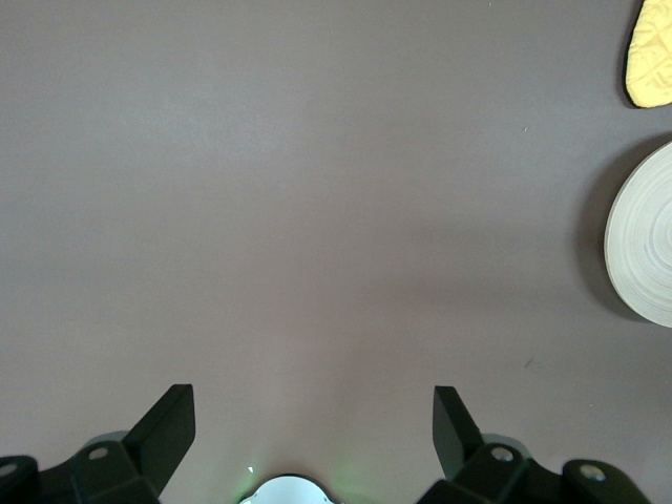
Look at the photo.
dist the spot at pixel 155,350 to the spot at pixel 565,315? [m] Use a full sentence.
The actual distance between the spot at pixel 155,350 and the spot at pixel 565,315 is close to 0.683 meters.
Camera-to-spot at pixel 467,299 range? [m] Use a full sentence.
The spot at pixel 467,299 appears at a camera distance of 0.658 meters.
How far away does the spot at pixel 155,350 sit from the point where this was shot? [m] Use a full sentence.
The depth at the spot at pixel 155,350 is 0.685 meters.
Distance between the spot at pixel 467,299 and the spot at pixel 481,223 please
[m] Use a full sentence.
The distance of the spot at pixel 467,299 from the spot at pixel 481,223 is about 0.125 meters.
